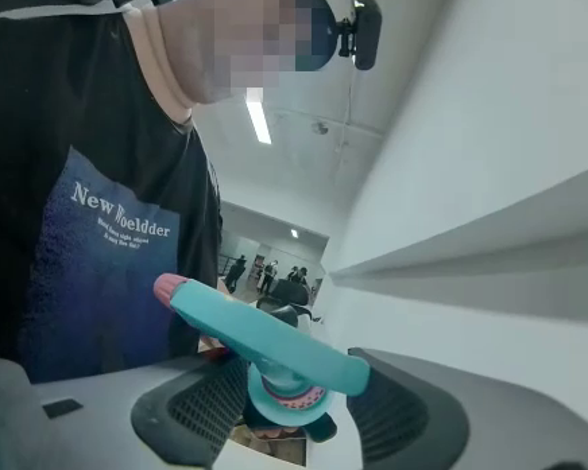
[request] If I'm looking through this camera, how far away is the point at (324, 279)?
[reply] Close to 339.2 centimeters.
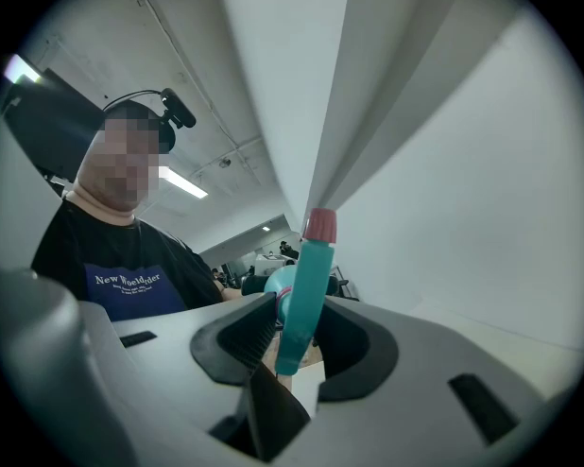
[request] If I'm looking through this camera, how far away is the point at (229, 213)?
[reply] Close to 355.8 centimeters.
